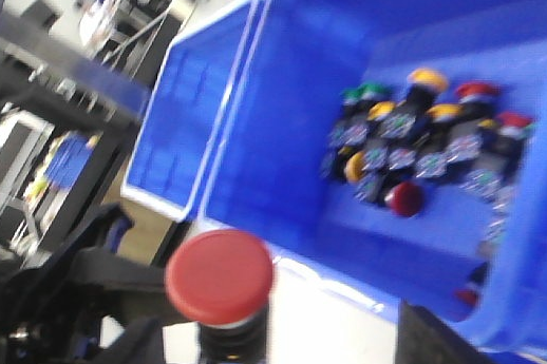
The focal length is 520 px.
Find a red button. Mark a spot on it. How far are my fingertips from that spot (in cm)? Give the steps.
Where the fingertips would meet: at (282, 349), depth ≈ 11.7 cm
Red button: at (220, 274), depth ≈ 17.8 cm
Forward = object depth - fingertip depth = 17.8 - 11.7 = 6.1 cm
Right of the fingertips ≈ -2.0 cm
Down from the fingertips ≈ -0.9 cm
Straight-line distance = √(forward² + right² + down²) = √(6.1² + (-2.0)² + (-0.9)²) = 6.5 cm
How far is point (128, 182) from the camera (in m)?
1.036
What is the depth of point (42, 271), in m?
0.243
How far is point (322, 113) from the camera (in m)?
0.672
